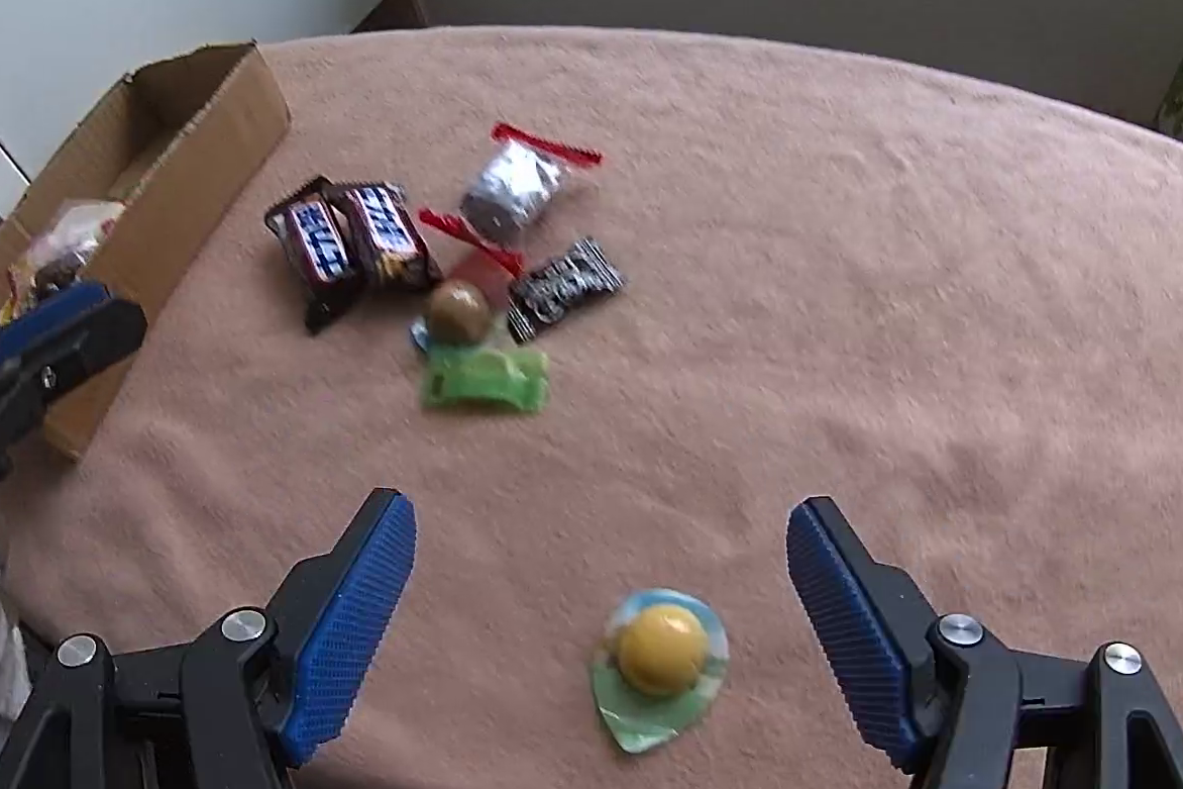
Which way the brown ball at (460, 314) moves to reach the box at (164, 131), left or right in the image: left.
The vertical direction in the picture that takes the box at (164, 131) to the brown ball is down.
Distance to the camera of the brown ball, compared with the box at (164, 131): closer.
